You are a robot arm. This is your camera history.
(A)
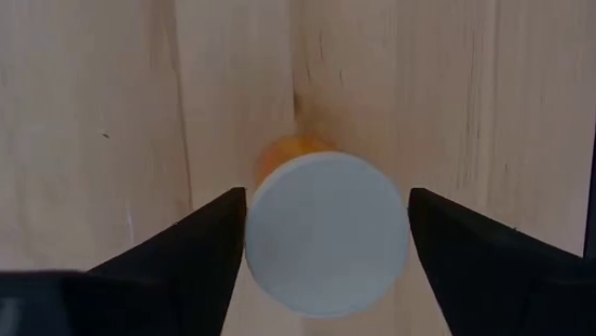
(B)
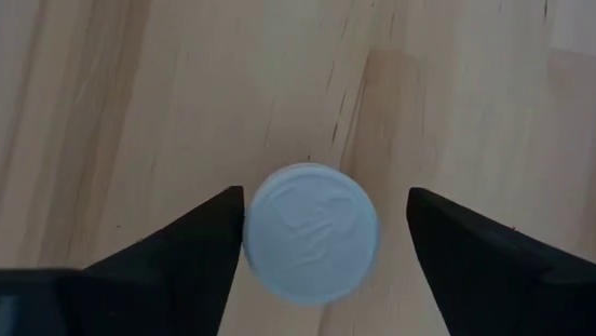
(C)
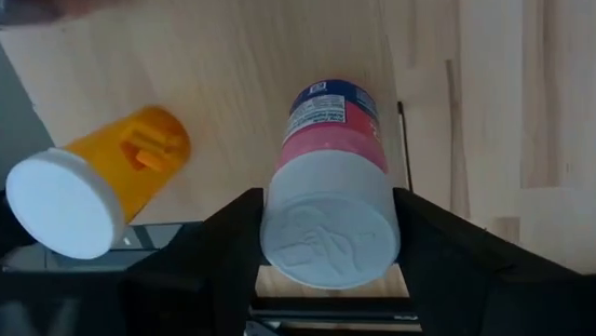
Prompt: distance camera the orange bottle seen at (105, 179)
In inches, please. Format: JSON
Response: {"estimate_in": 5.1}

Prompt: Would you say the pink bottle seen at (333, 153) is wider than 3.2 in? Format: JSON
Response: {"estimate": false}

